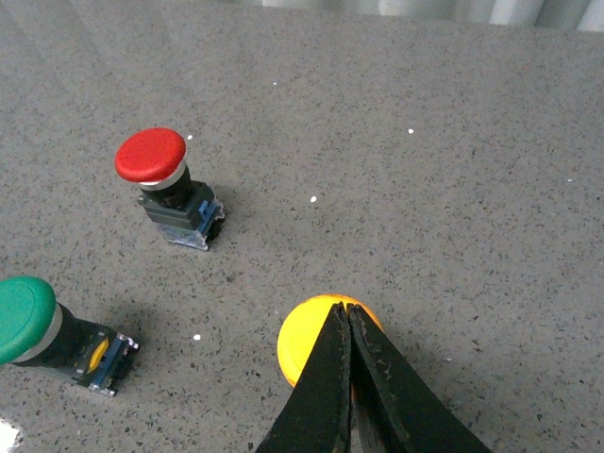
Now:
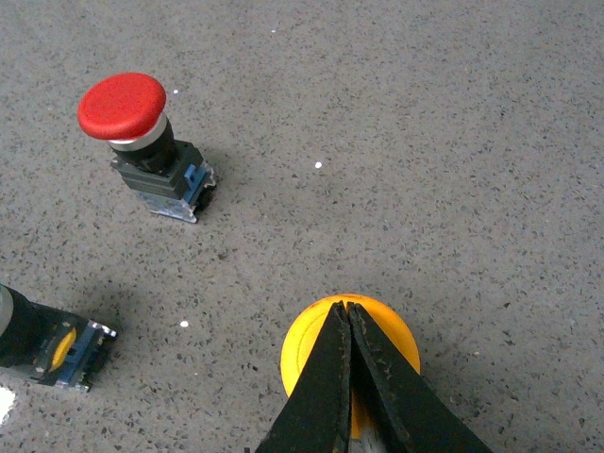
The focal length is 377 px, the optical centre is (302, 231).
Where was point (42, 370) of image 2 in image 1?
[82, 371]
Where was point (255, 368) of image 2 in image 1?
[258, 374]
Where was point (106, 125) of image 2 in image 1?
[137, 171]
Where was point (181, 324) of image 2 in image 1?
[194, 337]
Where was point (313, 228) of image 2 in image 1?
[309, 254]
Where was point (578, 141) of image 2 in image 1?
[538, 175]
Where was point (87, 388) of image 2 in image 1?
[113, 393]
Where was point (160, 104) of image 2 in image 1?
[182, 152]
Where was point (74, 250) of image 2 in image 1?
[102, 275]
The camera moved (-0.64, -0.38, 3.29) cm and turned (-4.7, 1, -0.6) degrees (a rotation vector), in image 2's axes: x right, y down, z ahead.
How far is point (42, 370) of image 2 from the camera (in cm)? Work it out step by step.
Same point in image 1: (82, 371)
Lens distortion: small
With the camera's turn undone = (82, 371) rotated by (4.7, -1, 0.6) degrees = (78, 336)
Disparity in x = 78 - 42 = 36 px
Pixels from centre = 78 - 302 = -224 px
Depth = (focal length * move right - pixels from centre * move ahead) / disparity = (377 * (-0.64) - (-224) * 3.29) / 36 = (-241.28 - (-736.96)) / 36 = 495.68 / 36 = 13.8 cm
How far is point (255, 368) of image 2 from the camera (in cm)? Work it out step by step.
Same point in image 1: (258, 374)
Lens distortion: small
With the camera's turn undone = (258, 374) rotated by (4.7, -1, 0.6) degrees = (251, 339)
Disparity in y = 339 - 368 = -29 px
Pixels from centre = 339 - 231 = 108 px
Depth = (focal length * move down - pixels from centre * move ahead) / disparity = (377 * (-0.38) - 108 * 3.29) / (-29) = (-143.26 - 355.32) / (-29) = -498.58 / (-29) = 17.2 cm
